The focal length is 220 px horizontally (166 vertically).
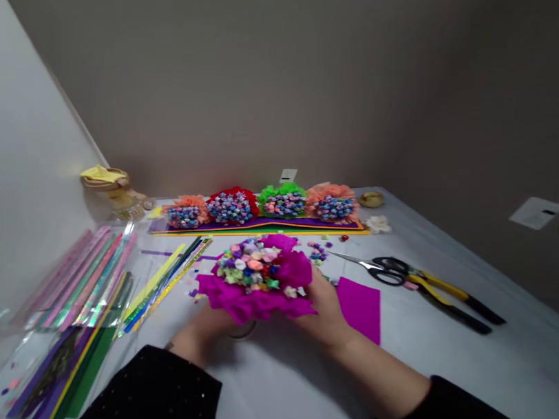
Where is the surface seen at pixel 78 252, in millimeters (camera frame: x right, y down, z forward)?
(-428, 124, 389)

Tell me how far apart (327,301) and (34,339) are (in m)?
0.445

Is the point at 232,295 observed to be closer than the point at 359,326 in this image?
Yes

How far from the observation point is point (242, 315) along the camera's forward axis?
199 mm

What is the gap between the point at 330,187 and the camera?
534 mm

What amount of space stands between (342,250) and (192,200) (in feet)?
1.161

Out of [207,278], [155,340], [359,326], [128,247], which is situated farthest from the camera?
[128,247]

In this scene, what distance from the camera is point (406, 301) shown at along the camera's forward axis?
41.1cm

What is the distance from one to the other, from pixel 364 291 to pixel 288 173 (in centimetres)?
39.9

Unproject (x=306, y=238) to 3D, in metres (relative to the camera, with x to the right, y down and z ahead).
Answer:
(0.055, 0.084, 0.512)

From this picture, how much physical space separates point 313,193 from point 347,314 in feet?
1.041

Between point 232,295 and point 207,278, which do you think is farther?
point 207,278

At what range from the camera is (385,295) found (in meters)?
0.416

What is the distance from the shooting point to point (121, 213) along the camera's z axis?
1.544 feet

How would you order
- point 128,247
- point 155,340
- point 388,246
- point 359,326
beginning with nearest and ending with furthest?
point 155,340 < point 359,326 < point 128,247 < point 388,246

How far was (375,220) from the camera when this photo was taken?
1.829ft

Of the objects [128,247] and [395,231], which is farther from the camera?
[395,231]

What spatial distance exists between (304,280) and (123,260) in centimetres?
37.0

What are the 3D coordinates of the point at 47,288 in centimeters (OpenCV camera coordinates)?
(-40.5, 18.7, 31.0)

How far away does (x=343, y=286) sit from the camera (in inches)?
16.43

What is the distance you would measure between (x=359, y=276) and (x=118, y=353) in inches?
16.43

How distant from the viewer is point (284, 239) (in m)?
0.317

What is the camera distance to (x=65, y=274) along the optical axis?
346 mm
